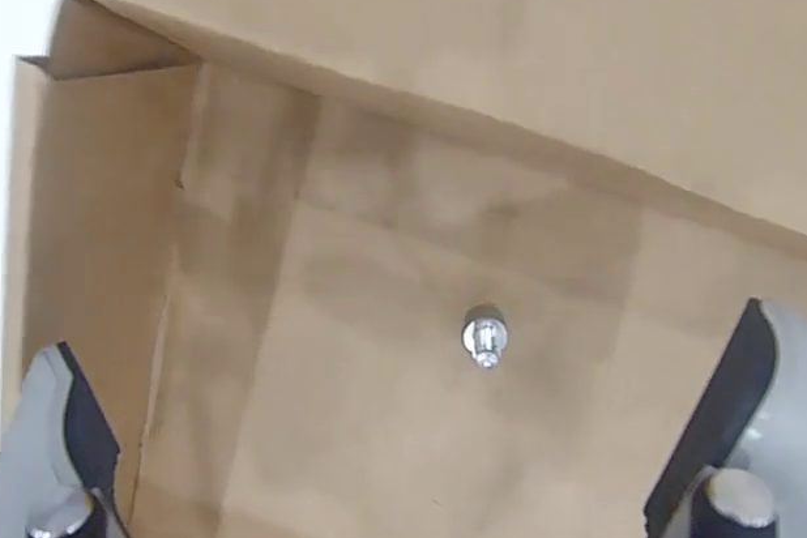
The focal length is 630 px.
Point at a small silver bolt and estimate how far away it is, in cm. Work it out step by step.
Pixel: (481, 329)
Edges: (485, 304), (485, 368)
Apparent size = 368 - 304 = 64 px
Actual size ~ 1.9 cm
Distance from the camera = focal length * actual size / apparent size = 630 * 1.9 / 64 = 18.7 cm
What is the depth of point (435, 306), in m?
0.181
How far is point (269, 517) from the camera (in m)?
0.216
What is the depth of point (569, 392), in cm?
18.9
